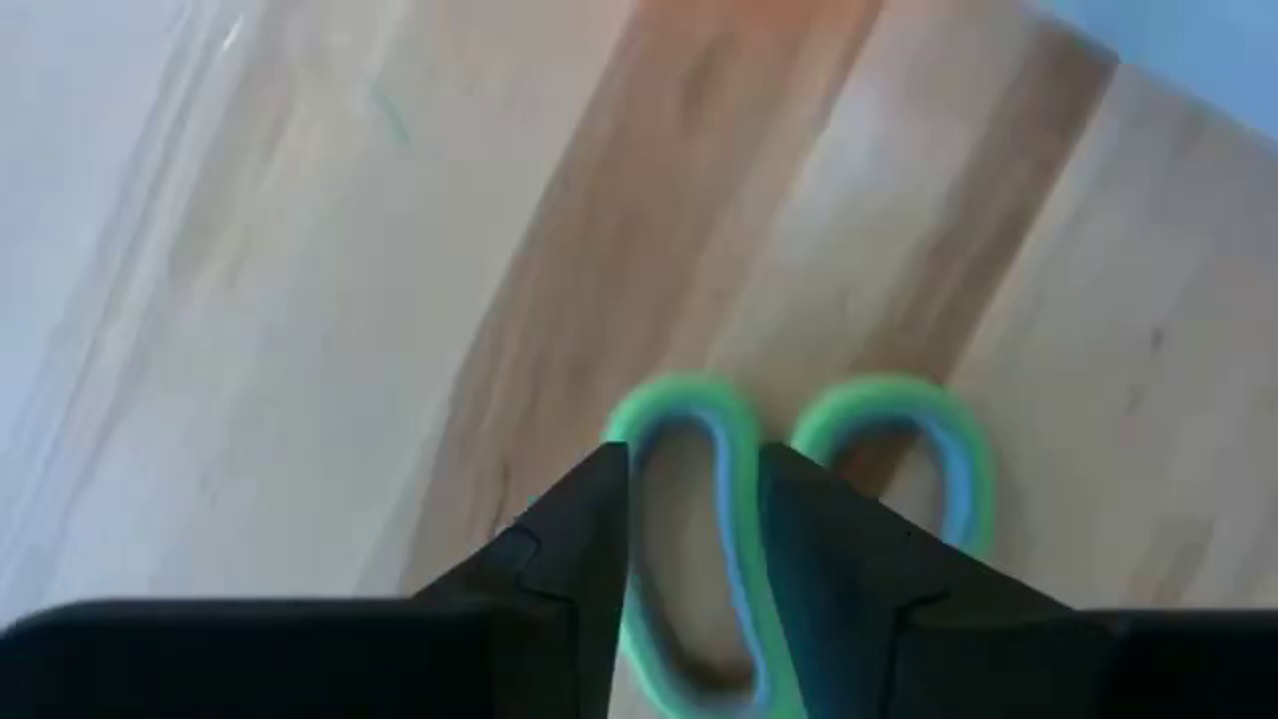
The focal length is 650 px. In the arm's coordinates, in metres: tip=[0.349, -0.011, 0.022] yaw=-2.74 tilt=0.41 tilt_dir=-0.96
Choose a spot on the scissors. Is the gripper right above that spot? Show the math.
Scissors: at (741, 508)
Going straight down, the gripper lands at: (703, 470)
Offset right in the image ≈ 0.007 m
Offset up in the image ≈ -0.006 m
Image right, in the arm's axes = (cos(yaw), sin(yaw)) = (cos(-2.74), sin(-2.74)) = (-0.920, -0.391)
Image up, in the arm's axes = (-sin(yaw), cos(yaw)) = (0.391, -0.920)
Move = offset right · image right + offset up · image up = 0.007 · (-0.920, -0.391) + (-0.006) · (0.391, -0.920) = (-0.009, 0.003) m
New position = tip + move = (0.349, -0.011) + (-0.009, 0.003) = (0.340, -0.008) m
Distance to move = √((-0.009)² + 0.003²) = 0.009 m
Lined up (within 0.02 m)? 0.009 < 0.02, so yes
